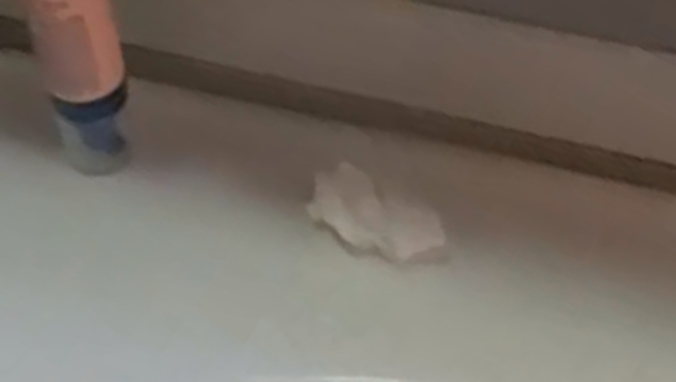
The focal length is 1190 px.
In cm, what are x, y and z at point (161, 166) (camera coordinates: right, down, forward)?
(-8.1, -1.1, 55.6)

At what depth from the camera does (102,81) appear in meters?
0.520

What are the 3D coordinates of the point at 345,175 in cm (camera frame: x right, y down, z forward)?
(0.3, -0.6, 51.1)

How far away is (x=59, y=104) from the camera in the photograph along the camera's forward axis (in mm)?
533

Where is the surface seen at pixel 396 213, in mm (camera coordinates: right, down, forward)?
(25, 9, 503)

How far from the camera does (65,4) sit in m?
0.486

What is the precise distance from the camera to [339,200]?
0.508 meters

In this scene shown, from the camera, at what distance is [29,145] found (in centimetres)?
57.3

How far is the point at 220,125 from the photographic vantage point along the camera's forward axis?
1.840 feet

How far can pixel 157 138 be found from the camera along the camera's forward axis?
0.559m

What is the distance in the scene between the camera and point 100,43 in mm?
507

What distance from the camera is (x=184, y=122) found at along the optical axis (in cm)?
56.0

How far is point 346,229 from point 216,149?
0.088 m
